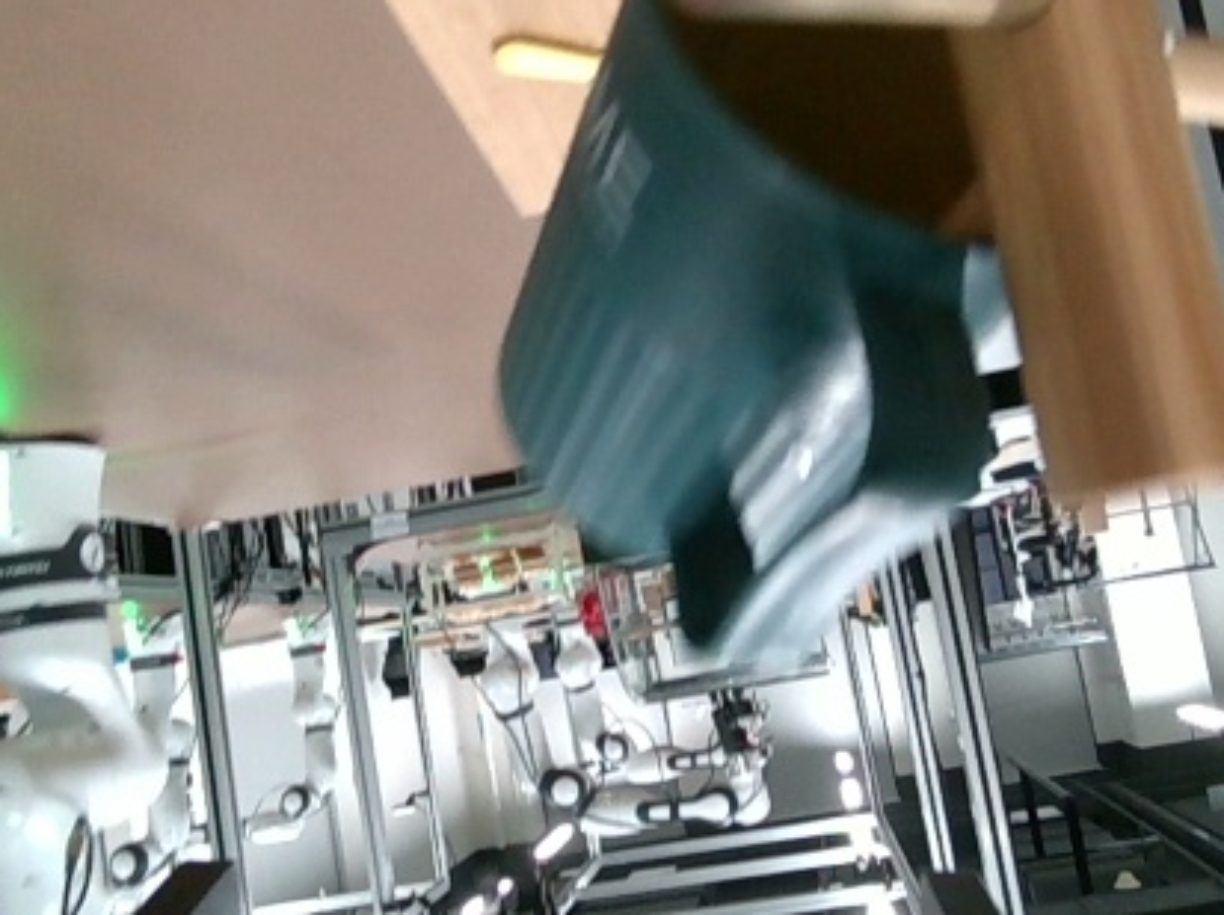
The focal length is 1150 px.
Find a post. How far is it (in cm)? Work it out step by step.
Pixel: (1092, 158)
Endpoints: (976, 146), (1175, 102)
Size in the image = √((1175 - 976)² + (146 - 102)²) = 204 px
Physical size ≈ 2.3 cm
Distance from the camera = focal length × physical size / size in the image = 1150 × 2.3 / 204 = 13.0 cm
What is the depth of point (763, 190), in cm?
14.9
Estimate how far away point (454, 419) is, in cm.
137.7
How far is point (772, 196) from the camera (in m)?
0.149
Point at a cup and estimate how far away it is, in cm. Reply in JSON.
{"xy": [736, 365], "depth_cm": 17.0}
